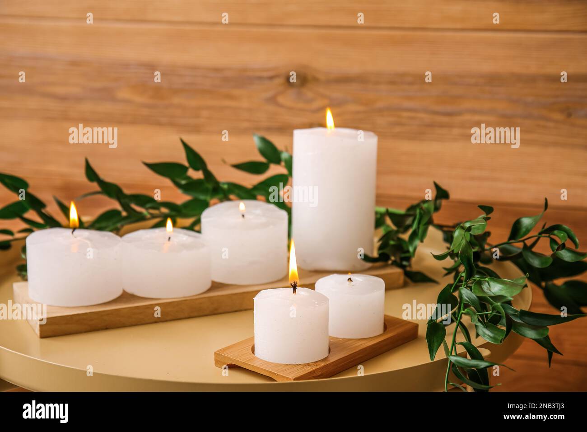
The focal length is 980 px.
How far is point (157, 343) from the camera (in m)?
0.715
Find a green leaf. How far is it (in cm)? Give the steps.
Position in the image: (473, 363)
Edge pixels: (448, 359), (514, 371)
Size in the image = √((514 - 448)² + (371 - 359)²) = 67 px
Real size ≈ 4.4 cm
Distance from the camera = focal length × real size / size in the image = 980 × 4.4 / 67 = 64.4 cm
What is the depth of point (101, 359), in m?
0.681
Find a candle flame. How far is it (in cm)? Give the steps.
Position in the image: (293, 265)
Edge pixels: (291, 238), (293, 282)
Size in the image = √((293 - 291)² + (282 - 238)²) = 44 px
Real size ≈ 3.2 cm
Distance from the camera = focal length × real size / size in the image = 980 × 3.2 / 44 = 71.3 cm
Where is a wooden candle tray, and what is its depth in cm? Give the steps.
Position in the image: (172, 307)
Edge pixels: (31, 321), (401, 274)
Size in the image = √((401 - 31)² + (321 - 274)²) = 373 px
Real size ≈ 28.8 cm
Distance from the camera = focal length × real size / size in the image = 980 × 28.8 / 373 = 75.7 cm
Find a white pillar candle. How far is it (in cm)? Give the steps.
Position in the image: (334, 197)
Edge pixels: (333, 123), (333, 269)
Size in the image = 269 - 123 = 146 px
Real size ≈ 12.3 cm
Distance from the camera = focal length × real size / size in the image = 980 × 12.3 / 146 = 82.6 cm
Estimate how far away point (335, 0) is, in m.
1.114
